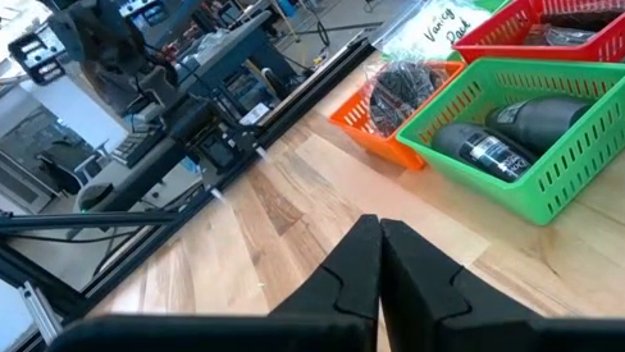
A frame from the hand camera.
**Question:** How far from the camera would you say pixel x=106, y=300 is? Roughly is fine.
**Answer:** I'd estimate 73 centimeters.

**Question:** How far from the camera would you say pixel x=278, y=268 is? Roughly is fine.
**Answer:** I'd estimate 45 centimeters.

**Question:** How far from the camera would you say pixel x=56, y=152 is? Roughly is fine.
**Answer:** I'd estimate 490 centimeters.

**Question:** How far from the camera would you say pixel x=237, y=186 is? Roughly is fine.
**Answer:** I'd estimate 72 centimeters.

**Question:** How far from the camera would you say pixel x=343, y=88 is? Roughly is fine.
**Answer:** I'd estimate 74 centimeters.

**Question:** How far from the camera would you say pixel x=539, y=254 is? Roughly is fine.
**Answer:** I'd estimate 26 centimeters.

